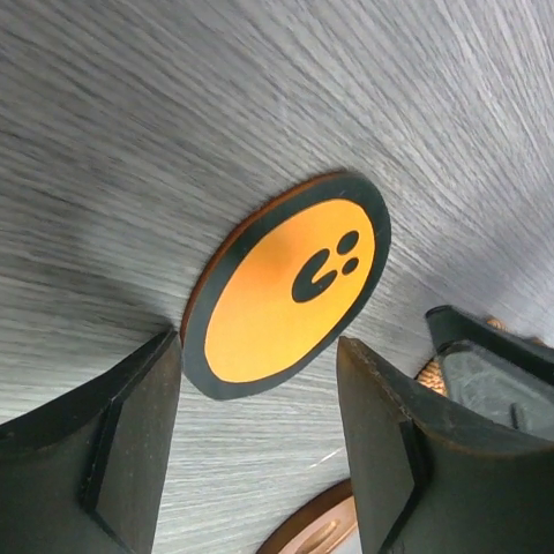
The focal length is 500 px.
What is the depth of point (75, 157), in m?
0.102
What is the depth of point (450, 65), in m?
0.148
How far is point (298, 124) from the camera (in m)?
0.129
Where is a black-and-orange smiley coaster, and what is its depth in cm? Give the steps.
Location: (291, 276)
Opposite edges: (190, 379), (378, 191)
Span in the image = sqrt((378 - 190)^2 + (379 - 191)^2) = 266 px
Physical span ≈ 8.7 cm
Distance from the camera = focal length * physical span / span in the image = 500 * 8.7 / 266 = 16.4 cm
